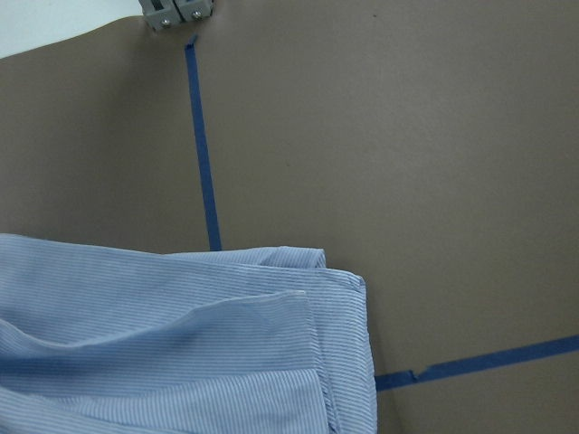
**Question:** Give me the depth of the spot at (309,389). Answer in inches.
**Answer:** Approximately 11.7in

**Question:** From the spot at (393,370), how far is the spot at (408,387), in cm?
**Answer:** Approximately 1.5cm

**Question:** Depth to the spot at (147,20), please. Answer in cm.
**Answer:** Approximately 41.9cm

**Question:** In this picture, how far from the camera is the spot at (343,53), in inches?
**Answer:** Approximately 15.5in

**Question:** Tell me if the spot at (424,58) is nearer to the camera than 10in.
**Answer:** No

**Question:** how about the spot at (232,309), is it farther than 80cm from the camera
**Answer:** No

